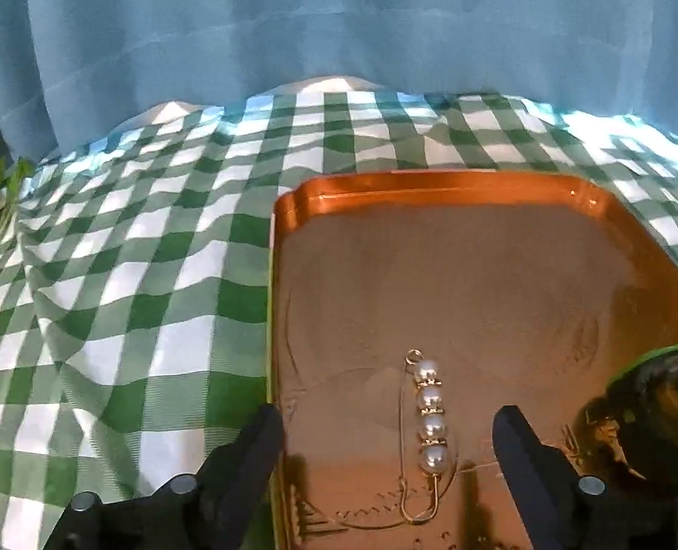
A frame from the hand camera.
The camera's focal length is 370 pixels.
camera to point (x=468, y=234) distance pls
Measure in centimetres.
Approximately 22.4 centimetres
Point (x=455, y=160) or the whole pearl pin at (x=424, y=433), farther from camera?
Point (x=455, y=160)
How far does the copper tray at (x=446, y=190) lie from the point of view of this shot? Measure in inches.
Approximately 9.7 inches
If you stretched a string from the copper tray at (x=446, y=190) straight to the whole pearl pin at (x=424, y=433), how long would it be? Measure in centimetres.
Approximately 17.0 centimetres
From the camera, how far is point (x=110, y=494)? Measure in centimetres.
Approximately 11.6 centimetres
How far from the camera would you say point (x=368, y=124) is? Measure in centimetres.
Approximately 34.8 centimetres
